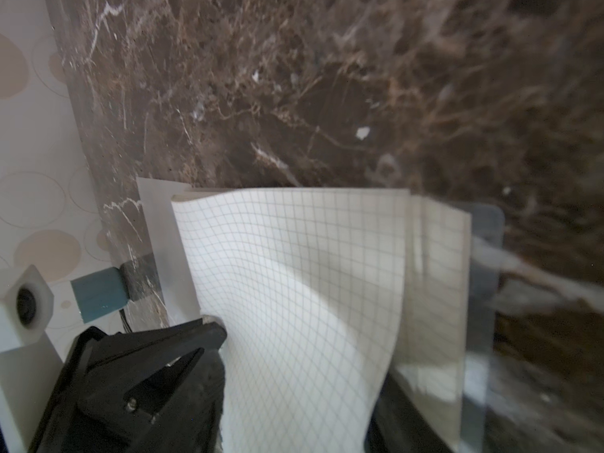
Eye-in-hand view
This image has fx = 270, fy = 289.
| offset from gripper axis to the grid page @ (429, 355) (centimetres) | right by 4; up by 2 |
